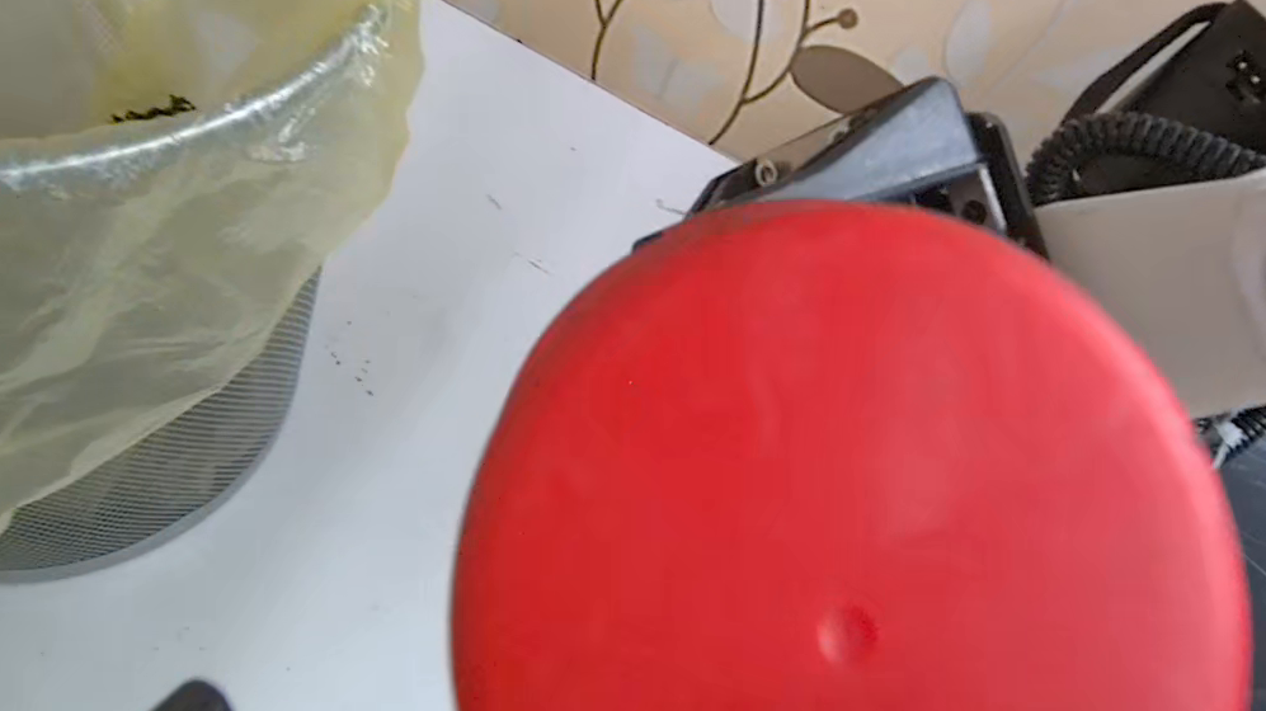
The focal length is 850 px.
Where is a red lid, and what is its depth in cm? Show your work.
Pixel: (852, 649)
Edges: (453, 605), (1246, 605)
Apparent size = 1246 − 453 = 793 px
Real size ≈ 6.3 cm
Distance from the camera = focal length × real size ÷ apparent size = 850 × 6.3 ÷ 793 = 6.8 cm
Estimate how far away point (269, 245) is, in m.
0.253
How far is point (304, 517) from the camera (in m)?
0.434
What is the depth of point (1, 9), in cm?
36.4
